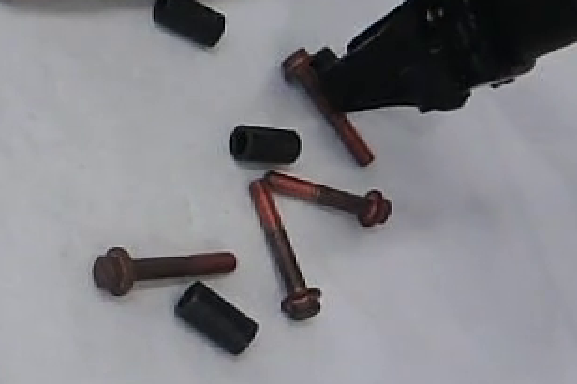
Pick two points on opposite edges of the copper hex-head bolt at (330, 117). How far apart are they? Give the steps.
Actual size ≈ 6.9 cm
Endpoints: (291, 56), (361, 165)
Size in the image = √((361 - 291)² + (165 - 56)²) = 130 px
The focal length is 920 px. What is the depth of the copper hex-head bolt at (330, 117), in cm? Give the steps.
Depth = focal length · actual size / size in the image = 920 · 6.9 / 130 = 48.8 cm
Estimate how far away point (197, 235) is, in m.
0.422
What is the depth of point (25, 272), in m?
0.365
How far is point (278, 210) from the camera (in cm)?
44.7
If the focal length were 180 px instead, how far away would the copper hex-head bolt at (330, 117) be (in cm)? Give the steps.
Depth = focal length · actual size / size in the image = 180 · 6.9 / 130 = 9.6 cm
